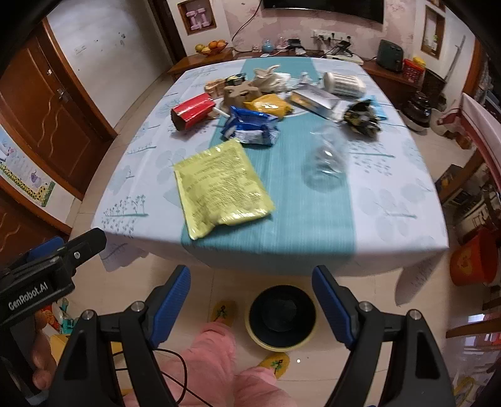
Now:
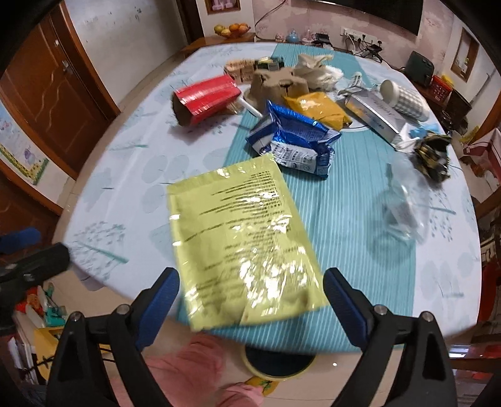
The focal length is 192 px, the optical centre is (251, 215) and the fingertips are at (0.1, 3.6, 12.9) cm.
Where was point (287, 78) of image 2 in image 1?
[245, 89]
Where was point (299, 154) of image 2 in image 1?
[252, 134]
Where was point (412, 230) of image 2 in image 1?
[341, 168]
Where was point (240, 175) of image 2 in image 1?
[217, 152]
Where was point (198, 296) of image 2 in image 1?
[194, 219]
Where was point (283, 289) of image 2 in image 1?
[244, 204]
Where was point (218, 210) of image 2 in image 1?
[205, 170]
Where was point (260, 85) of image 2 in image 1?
[228, 96]
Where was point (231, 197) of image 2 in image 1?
[212, 163]
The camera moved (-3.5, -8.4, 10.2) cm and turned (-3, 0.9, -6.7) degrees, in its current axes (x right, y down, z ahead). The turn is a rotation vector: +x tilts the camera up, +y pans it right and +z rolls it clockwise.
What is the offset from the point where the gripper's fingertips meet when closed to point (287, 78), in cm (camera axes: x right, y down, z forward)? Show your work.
Match in image 1: (245, 89)
Lens distortion: too large to triangulate
Depth: about 21.1 cm
Right of the camera: about 5.0 cm
Down from the camera: about -18.9 cm
From the fingertips = (right, down, depth) - fingertips = (5.0, -18.9, 21.1) - (0.1, 3.6, 12.9) = (4.9, -22.5, 8.2) cm
If I closed now, would that point be between the fingertips? no
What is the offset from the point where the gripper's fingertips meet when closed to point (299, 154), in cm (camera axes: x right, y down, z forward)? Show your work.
Match in image 1: (252, 134)
Lens distortion: small
Corrected for the turn = (252, 134) rotated by (3, -0.9, 6.7) degrees = (259, 122)
Shift in x = 259 - 299 = -40 px
Pixels from centre = 259 - 251 = 8 px
Depth = (focal length * move right - pixels from centre * move ahead) / shift = (192 * (-3.5) - 8 * 10.2) / (-40) = (-672 - 81.6) / (-40) = -753.6 / (-40) = 18.8 cm
Right of the camera: about 5.0 cm
Down from the camera: about -6.3 cm
From the fingertips = (right, down, depth) - fingertips = (5.0, -6.3, 18.8) - (0.1, 3.6, 12.9) = (4.9, -9.9, 5.9) cm
If I closed now, would that point be between the fingertips? no
